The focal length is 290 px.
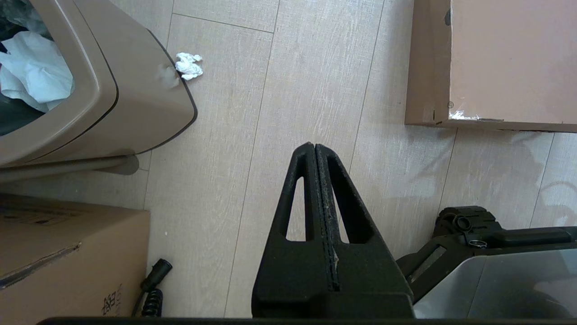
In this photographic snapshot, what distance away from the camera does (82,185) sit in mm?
622

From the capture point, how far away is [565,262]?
14.62 inches

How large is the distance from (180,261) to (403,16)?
694mm

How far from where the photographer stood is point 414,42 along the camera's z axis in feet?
1.88

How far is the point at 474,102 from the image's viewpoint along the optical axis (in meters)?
0.44

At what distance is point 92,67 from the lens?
27.5 cm

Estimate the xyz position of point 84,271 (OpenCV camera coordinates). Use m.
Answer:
(-0.320, 0.164, 0.458)

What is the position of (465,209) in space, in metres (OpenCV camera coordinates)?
(0.341, 0.082, 0.559)

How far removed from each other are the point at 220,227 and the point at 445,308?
0.44 meters

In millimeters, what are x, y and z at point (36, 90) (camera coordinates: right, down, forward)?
(-299, -90, 347)

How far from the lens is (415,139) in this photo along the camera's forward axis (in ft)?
2.01

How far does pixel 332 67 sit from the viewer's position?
1.953ft

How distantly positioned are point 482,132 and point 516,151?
3.44 inches

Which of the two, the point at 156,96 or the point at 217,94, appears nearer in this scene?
the point at 156,96

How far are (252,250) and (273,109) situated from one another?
30.4cm

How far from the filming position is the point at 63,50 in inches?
10.84

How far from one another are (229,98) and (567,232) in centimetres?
58.3

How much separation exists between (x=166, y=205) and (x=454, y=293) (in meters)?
0.55

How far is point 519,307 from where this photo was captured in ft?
1.23

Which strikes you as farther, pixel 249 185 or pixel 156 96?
pixel 249 185

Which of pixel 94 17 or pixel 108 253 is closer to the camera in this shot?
pixel 94 17
